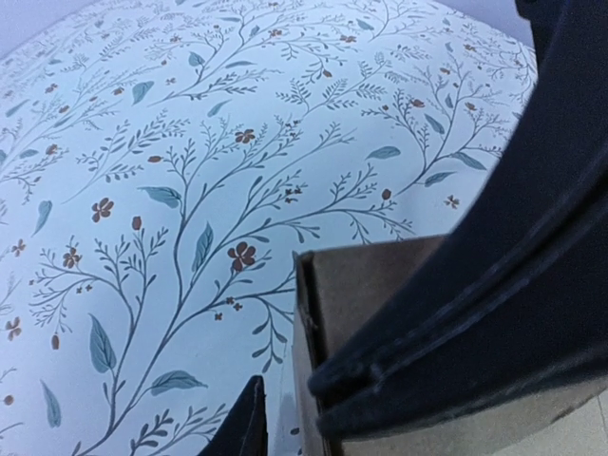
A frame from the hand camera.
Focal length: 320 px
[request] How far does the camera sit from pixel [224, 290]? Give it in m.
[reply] 0.15 metres.
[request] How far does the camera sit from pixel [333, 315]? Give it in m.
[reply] 0.06 metres.
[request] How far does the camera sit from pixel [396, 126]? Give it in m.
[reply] 0.22 metres.
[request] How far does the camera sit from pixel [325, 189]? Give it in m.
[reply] 0.19 metres.
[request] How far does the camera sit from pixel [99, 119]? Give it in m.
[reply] 0.22 metres.
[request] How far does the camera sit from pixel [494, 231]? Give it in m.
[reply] 0.03 metres.
